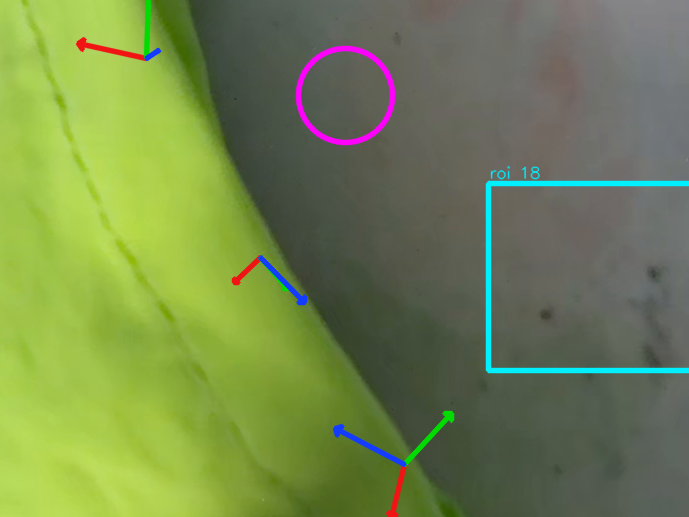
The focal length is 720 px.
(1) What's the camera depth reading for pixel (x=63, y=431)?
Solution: 0.097m
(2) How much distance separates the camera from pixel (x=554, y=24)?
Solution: 0.089m
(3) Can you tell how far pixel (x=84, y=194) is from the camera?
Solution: 0.091m
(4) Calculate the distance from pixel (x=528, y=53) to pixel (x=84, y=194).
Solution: 0.058m
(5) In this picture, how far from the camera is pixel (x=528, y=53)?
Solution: 0.091m
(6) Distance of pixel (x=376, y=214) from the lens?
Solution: 0.106m
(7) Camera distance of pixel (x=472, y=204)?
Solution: 0.097m
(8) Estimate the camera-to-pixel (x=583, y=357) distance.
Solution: 0.091m
